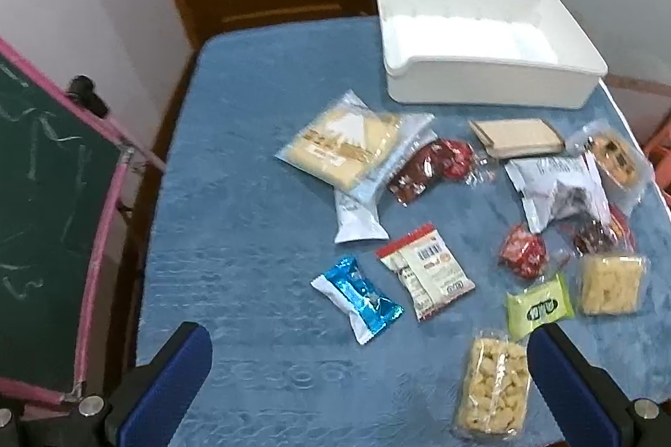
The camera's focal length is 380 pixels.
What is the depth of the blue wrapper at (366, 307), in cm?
36.6
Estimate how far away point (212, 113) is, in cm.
49.6
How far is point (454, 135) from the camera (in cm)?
46.3
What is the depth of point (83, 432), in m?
0.05
